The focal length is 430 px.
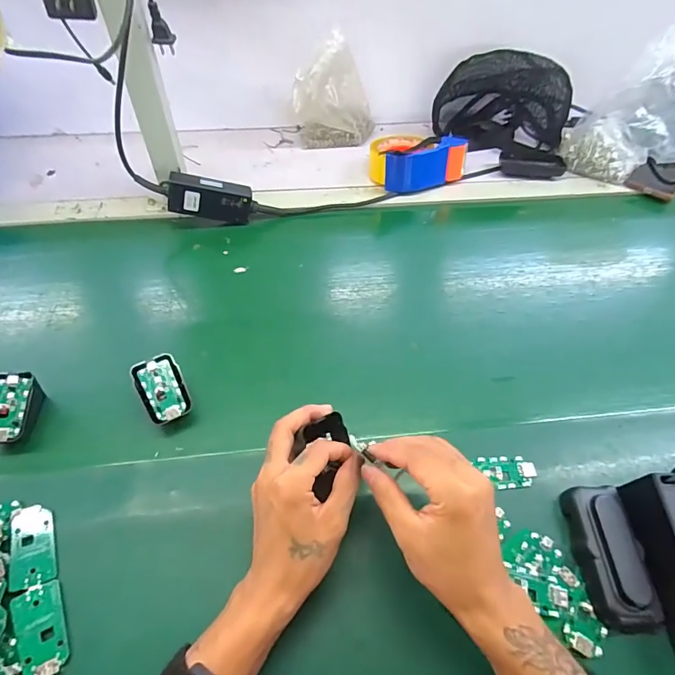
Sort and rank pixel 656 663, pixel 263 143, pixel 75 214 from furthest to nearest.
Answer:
pixel 263 143 → pixel 75 214 → pixel 656 663

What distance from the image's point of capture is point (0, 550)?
349 millimetres

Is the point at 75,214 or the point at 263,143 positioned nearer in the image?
the point at 75,214

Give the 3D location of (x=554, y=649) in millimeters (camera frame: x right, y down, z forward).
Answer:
(141, 203, 280)

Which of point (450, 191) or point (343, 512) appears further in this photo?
point (450, 191)

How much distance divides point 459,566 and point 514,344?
1.028ft

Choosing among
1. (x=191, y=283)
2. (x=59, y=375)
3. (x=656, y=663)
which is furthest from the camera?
(x=191, y=283)

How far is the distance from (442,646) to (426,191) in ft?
2.026

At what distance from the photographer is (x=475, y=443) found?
17.92 inches

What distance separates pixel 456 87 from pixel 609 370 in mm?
567

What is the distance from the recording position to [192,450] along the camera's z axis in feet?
1.413

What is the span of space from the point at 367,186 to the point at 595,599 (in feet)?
2.011

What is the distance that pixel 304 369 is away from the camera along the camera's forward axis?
20.33 inches

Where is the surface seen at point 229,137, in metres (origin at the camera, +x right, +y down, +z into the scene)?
(-0.208, -0.387, 0.832)

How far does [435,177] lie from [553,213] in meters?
0.205

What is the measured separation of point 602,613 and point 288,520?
265mm

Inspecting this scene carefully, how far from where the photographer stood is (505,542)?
0.376 metres

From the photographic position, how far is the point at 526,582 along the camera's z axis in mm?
350

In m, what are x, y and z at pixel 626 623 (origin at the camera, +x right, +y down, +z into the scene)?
(0.225, 0.222, 0.334)

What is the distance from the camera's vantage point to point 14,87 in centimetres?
77.7

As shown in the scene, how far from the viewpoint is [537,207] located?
0.724 metres

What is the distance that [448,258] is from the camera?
62.9 centimetres
